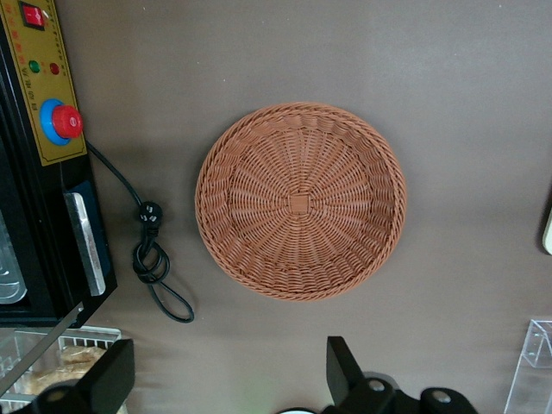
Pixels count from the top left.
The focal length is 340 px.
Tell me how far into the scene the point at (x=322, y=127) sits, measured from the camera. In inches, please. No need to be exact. 18
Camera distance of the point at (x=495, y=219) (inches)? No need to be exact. 21
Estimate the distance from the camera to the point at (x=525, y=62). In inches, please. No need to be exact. 18
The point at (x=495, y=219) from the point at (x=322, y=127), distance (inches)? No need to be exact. 12
